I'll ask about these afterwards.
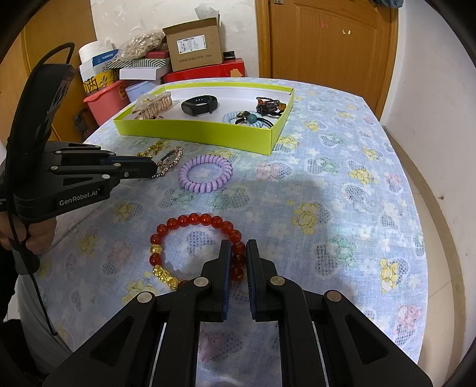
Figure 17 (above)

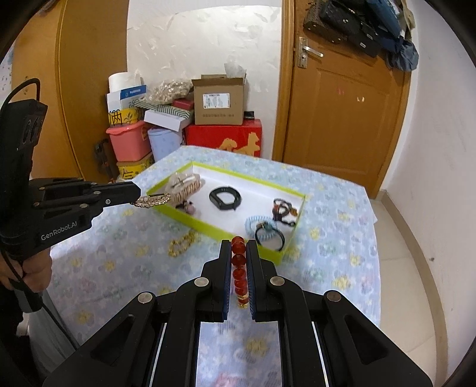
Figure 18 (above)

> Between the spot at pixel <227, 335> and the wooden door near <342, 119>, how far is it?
1.138 m
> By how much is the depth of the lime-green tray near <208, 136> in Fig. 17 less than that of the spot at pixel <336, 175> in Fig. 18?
0.917 m
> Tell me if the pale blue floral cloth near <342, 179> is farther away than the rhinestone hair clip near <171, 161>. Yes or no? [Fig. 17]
No
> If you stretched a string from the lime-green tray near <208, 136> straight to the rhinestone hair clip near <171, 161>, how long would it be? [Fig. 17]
0.052 m
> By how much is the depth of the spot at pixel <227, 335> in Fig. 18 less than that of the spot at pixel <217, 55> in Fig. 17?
0.472 m
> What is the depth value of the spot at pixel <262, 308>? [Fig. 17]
0.062 m
